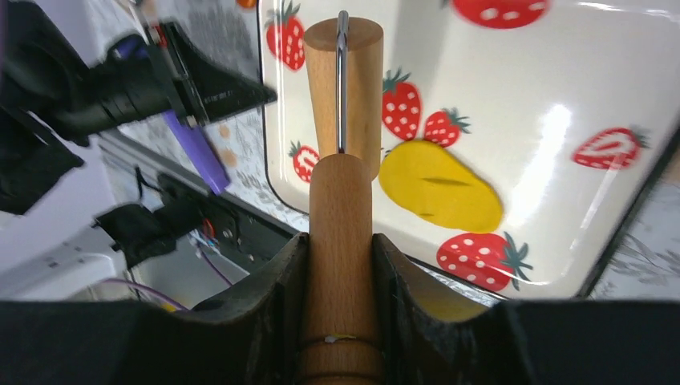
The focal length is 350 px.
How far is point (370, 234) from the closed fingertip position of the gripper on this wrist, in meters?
0.02

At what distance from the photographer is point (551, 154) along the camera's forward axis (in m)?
0.27

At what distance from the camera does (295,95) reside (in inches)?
14.83

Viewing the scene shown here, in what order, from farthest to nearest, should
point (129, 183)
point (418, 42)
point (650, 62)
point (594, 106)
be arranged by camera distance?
1. point (129, 183)
2. point (418, 42)
3. point (594, 106)
4. point (650, 62)

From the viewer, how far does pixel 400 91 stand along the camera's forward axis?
31.0cm

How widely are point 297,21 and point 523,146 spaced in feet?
0.78

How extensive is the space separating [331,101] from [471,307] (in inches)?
5.18

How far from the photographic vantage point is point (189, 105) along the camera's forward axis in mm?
333

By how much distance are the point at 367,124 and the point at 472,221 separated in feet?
0.59

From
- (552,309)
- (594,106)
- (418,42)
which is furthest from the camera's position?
(418,42)

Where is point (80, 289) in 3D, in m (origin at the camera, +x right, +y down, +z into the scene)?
(-0.342, 0.121, 0.446)

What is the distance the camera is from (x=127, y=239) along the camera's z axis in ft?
1.53

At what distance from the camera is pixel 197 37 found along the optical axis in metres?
0.42

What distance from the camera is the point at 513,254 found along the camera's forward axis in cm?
31.7

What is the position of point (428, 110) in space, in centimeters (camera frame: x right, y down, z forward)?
(7.5, -7.6, 30.3)

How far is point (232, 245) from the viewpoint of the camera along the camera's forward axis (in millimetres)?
574

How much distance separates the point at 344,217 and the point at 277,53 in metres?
0.29

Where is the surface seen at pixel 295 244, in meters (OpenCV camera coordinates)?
(-0.017, 0.017, 0.125)

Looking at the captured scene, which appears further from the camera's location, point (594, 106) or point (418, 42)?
point (418, 42)

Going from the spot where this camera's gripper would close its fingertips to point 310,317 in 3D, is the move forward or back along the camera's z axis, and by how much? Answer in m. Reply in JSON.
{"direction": "back", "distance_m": 0.039}

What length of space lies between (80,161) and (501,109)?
38.0 cm

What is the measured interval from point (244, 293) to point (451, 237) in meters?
0.29

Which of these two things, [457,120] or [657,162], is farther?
[457,120]

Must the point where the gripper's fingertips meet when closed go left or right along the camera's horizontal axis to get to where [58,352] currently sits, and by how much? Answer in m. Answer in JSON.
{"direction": "left", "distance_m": 0.025}

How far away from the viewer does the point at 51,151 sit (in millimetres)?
297

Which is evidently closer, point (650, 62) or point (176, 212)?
point (650, 62)

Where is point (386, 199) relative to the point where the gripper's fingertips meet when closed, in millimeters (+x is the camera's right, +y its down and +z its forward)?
(46, -16, 219)
